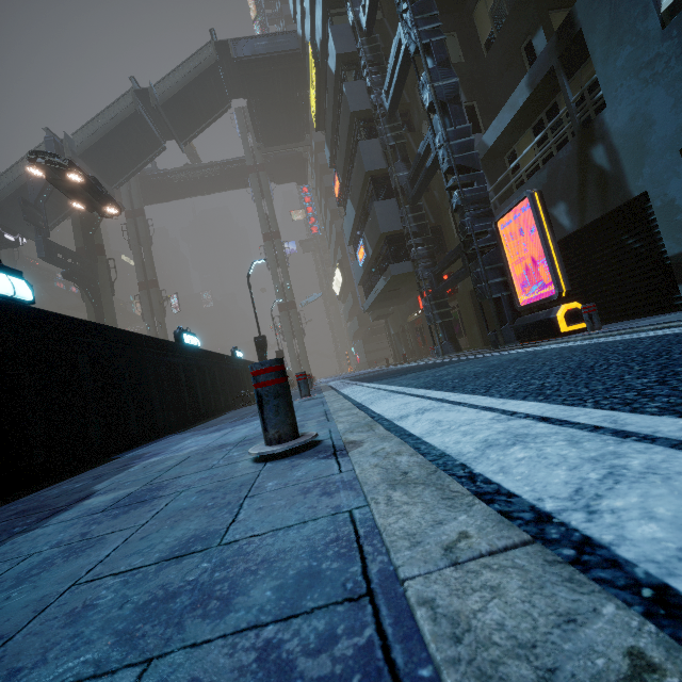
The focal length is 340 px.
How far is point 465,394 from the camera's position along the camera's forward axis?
9.32 feet

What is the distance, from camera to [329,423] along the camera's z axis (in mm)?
3014

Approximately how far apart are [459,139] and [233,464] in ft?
36.6

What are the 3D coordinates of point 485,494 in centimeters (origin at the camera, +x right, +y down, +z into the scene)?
(43, 45, 101)

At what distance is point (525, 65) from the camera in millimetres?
11109

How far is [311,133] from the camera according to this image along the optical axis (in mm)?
45531

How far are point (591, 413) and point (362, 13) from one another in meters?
19.4

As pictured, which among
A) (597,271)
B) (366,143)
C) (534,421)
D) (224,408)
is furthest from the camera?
(366,143)

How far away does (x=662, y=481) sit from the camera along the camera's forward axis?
81cm

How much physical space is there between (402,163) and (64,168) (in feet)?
46.5

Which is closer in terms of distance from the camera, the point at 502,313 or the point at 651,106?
the point at 651,106

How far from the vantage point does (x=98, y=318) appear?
2867cm

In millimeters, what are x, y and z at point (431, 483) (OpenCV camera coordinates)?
(281, 444, 1063)

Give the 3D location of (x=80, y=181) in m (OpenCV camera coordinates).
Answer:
(-11.44, -7.00, 14.98)

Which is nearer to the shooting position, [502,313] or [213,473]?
[213,473]

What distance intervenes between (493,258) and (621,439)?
9532 mm

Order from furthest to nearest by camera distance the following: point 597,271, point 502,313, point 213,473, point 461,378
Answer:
1. point 502,313
2. point 597,271
3. point 461,378
4. point 213,473

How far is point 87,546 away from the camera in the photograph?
130 cm

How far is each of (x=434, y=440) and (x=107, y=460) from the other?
4406 mm

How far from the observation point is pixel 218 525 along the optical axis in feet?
3.90

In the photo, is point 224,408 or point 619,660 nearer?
point 619,660

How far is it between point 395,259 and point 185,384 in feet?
36.6

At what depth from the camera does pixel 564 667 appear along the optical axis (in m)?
0.41
